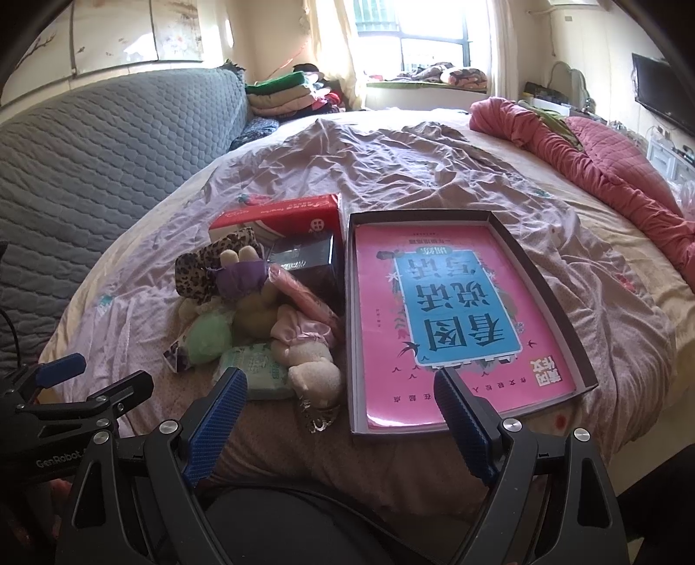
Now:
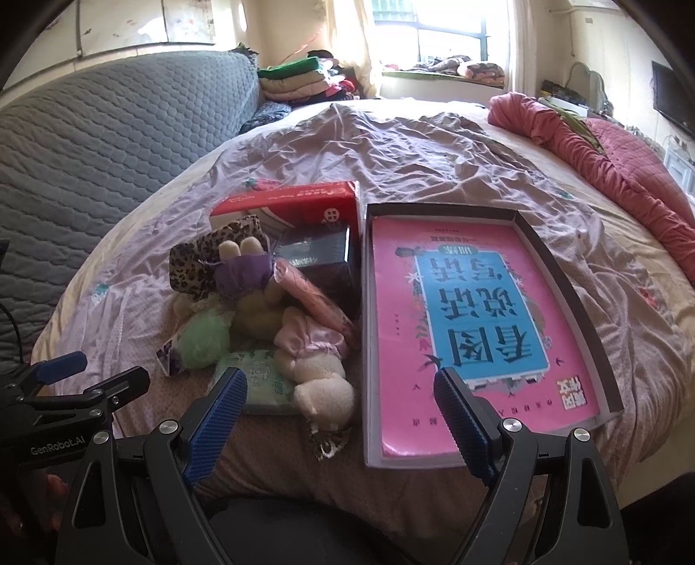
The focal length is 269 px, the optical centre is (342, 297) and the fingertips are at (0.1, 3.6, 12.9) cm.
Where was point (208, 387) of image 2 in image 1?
[212, 380]
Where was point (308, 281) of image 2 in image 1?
[298, 281]
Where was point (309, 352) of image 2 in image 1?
[300, 340]
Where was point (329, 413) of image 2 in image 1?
[319, 390]
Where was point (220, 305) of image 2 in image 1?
[222, 306]
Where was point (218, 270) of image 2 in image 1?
[220, 276]
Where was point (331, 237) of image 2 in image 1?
[317, 244]
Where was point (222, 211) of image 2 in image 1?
[219, 224]
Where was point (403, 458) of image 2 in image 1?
[386, 429]
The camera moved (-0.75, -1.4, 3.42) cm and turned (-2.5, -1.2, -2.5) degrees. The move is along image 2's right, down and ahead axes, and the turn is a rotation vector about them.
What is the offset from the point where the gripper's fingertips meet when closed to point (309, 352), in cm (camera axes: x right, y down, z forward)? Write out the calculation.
In image 1: (300, 340)
Lens distortion: small
Corrected for the turn = (300, 340) rotated by (2.5, 1.2, 2.5) degrees = (304, 326)
Parallax in y = 326 - 352 = -26 px
Pixels from centre = 326 - 297 = 29 px
Depth = (focal length * move down - pixels from centre * move ahead) / parallax = (269 * (-1.4) - 29 * 3.42) / (-26) = (-376.6 - 99.18) / (-26) = -475.78 / (-26) = 18.3 cm
Right of the camera = (x - centre x) * depth / focal length = (309 - 342) * 18.3 / 269 = -2.2 cm
Down from the camera = (y - centre y) * depth / focal length = (352 - 297) * 18.3 / 269 = 3.7 cm
Offset = (right, down, depth) - fingertips = (-2.2, 3.7, 18.3) - (0.1, 3.6, 12.9) = (-2.3, 0.1, 5.4) cm
If I closed now, would that point be between the fingertips? no
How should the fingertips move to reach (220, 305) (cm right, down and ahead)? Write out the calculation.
In image 1: (222, 306)
Lens distortion: small
Corrected for the turn = (222, 306) rotated by (2.5, 1.2, 2.5) degrees = (229, 289)
Parallax in y = 289 - 305 = -16 px
Pixels from centre = 289 - 297 = -8 px
Depth = (focal length * move down - pixels from centre * move ahead) / parallax = (269 * (-1.4) - (-8) * 3.42) / (-16) = (-376.6 - (-27.36)) / (-16) = -349.24 / (-16) = 21.8 cm
Right of the camera: about -10.8 cm
Down from the camera: about 0.7 cm
Offset = (right, down, depth) - fingertips = (-10.8, 0.7, 21.8) - (0.1, 3.6, 12.9) = (-10.9, -2.9, 8.9) cm
If I closed now, would that point be between the fingertips? no
